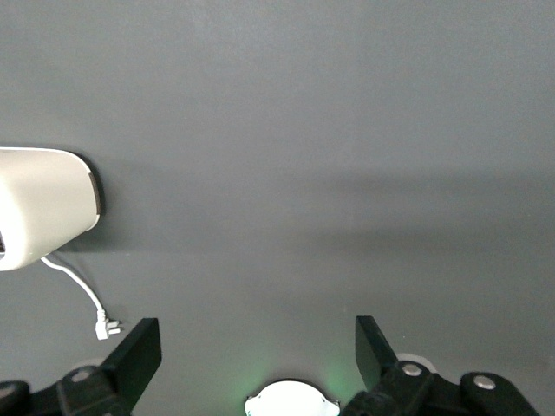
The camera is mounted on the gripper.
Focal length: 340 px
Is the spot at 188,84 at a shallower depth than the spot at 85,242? Yes.
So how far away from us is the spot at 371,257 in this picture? 53.8 cm.
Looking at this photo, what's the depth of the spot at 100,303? 61.9 cm.
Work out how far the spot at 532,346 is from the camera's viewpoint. 56.9 cm.
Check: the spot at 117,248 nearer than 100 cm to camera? Yes.
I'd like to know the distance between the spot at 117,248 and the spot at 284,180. 31.4 cm.
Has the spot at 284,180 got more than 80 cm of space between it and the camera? No.
